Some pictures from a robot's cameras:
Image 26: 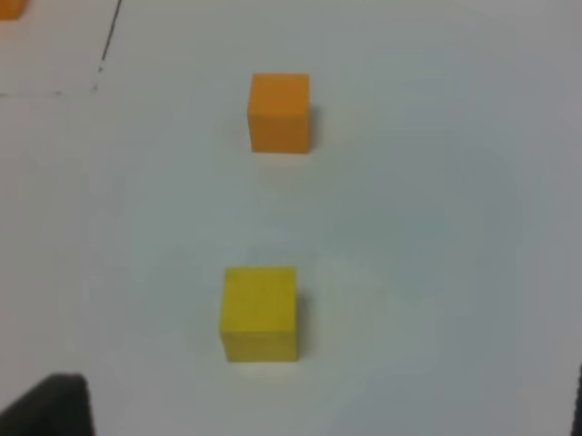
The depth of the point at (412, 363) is 373 mm.
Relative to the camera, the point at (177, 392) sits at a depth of 361 mm.
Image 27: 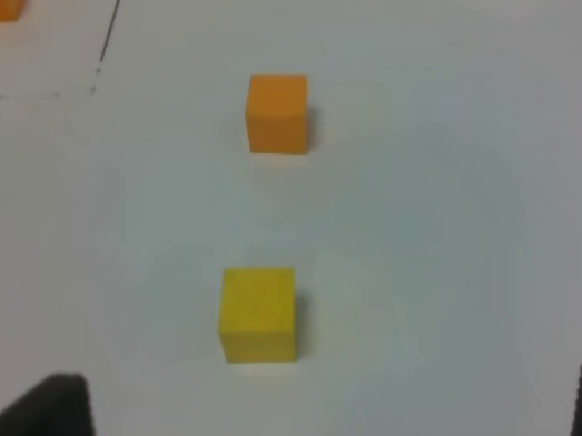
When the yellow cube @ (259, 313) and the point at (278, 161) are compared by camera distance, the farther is the point at (278, 161).
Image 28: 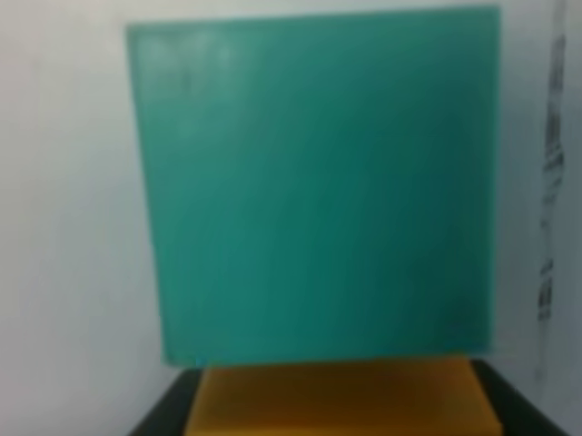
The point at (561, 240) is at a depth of 126 mm.
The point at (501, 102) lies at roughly 121 mm from the camera.
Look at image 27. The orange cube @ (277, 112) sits 436 mm from the camera.
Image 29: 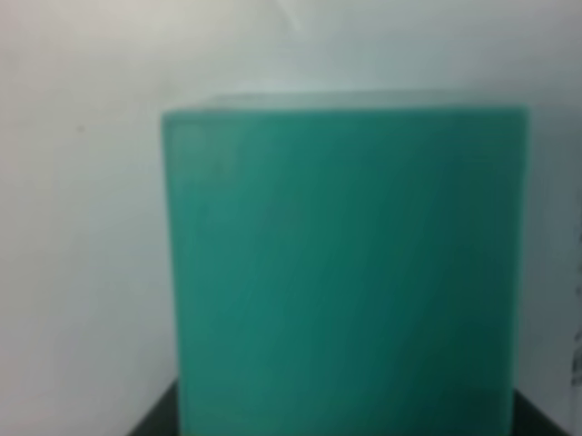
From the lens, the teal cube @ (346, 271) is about 86 mm away.
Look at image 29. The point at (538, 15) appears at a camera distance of 119 mm.
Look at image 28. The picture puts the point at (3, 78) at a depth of 120 mm.
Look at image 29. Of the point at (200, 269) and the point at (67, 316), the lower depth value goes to the point at (200, 269).
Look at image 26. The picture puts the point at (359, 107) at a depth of 499 mm.
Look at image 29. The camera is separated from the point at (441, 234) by 86 mm.
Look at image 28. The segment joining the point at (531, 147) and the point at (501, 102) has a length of 10 mm.
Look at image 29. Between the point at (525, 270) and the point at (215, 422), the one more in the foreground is the point at (215, 422).
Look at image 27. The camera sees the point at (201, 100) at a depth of 501 mm.
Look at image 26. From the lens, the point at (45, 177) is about 452 mm away.
